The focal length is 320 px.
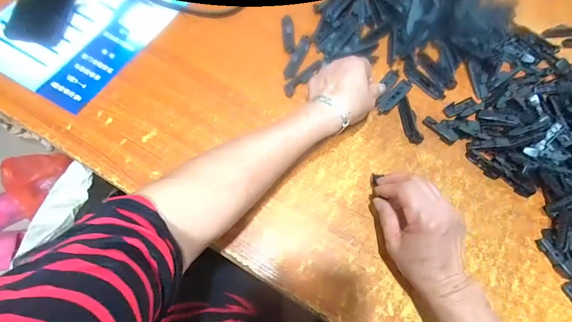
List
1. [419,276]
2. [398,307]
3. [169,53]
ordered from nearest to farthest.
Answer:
[419,276] → [398,307] → [169,53]

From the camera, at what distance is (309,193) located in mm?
404

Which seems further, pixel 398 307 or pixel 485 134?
pixel 485 134

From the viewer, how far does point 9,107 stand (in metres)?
0.436

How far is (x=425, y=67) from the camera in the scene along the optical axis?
0.474 m

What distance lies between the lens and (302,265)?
1.207 feet

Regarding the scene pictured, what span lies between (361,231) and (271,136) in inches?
6.64

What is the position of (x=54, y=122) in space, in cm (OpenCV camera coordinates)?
(-30.5, -5.1, 43.4)

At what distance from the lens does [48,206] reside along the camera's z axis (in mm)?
573

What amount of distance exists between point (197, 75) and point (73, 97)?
0.549 ft

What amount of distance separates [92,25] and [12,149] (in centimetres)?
87.7

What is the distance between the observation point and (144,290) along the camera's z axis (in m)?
0.209

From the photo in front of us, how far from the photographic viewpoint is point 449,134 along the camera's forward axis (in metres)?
0.427

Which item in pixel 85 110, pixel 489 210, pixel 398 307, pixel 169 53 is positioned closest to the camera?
pixel 398 307

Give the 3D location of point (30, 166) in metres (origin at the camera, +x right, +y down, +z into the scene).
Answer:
(-0.648, 0.016, 0.838)

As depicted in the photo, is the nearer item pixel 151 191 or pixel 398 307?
pixel 151 191

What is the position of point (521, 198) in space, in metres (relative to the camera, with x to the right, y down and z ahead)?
(0.311, 0.050, 0.404)

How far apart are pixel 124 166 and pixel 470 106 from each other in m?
0.483

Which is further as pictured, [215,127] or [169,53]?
[169,53]

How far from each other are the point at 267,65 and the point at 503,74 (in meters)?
0.358

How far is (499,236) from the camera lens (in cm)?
38.5

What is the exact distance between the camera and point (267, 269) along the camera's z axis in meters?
0.365

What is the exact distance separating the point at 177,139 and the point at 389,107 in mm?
294
